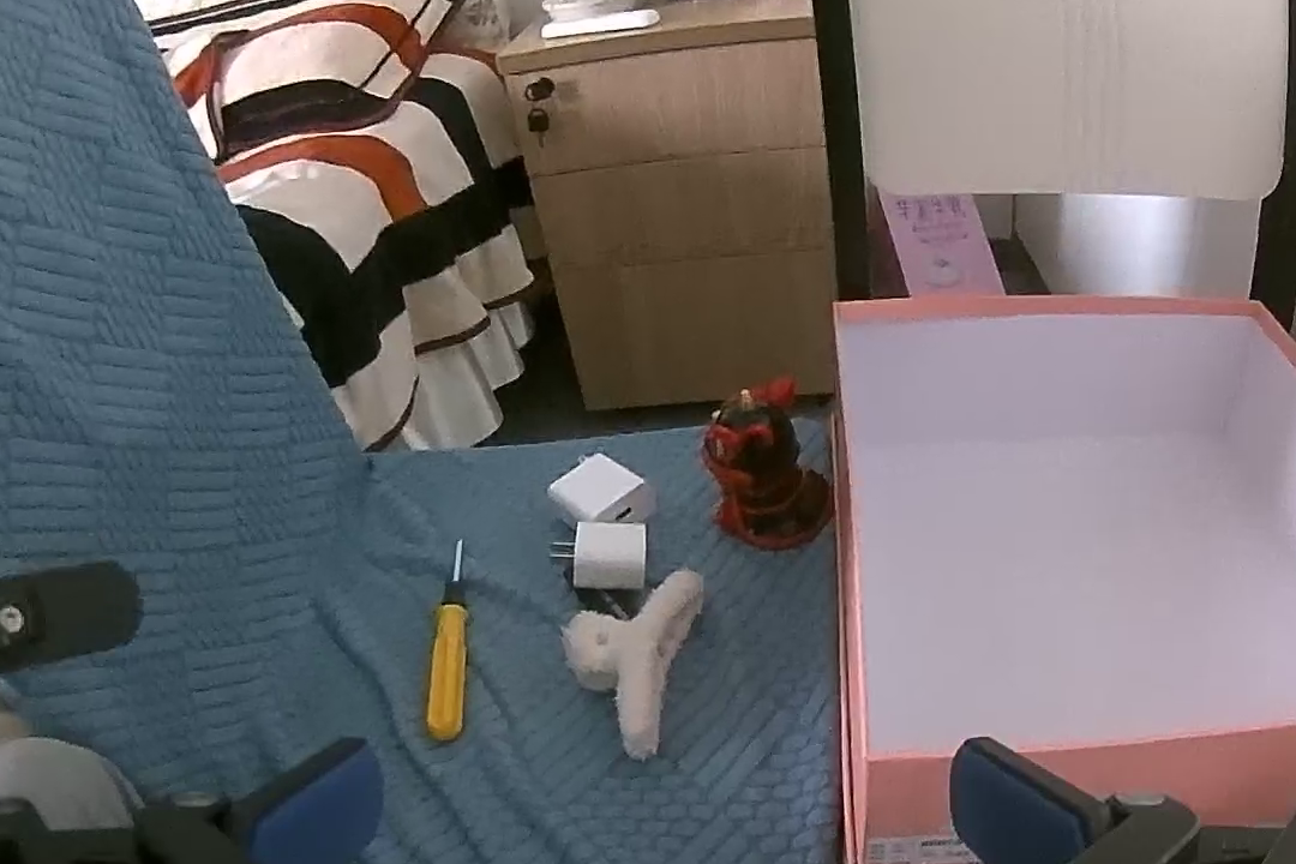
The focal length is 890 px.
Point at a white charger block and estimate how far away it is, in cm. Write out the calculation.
Position in the image: (595, 493)
Opposite edges: (548, 492), (650, 486)
Apparent size = sqrt((650 - 548)**2 + (492 - 486)**2) = 102 px
Actual size ~ 6.6 cm
Distance from the camera = focal length * actual size / apparent size = 890 * 6.6 / 102 = 57.6 cm
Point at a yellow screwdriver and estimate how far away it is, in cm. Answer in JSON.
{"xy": [449, 629], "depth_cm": 52.3}
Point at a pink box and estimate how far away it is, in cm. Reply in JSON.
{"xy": [1129, 553], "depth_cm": 49.2}
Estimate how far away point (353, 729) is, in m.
0.498
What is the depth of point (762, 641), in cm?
48.9
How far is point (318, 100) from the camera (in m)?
0.897
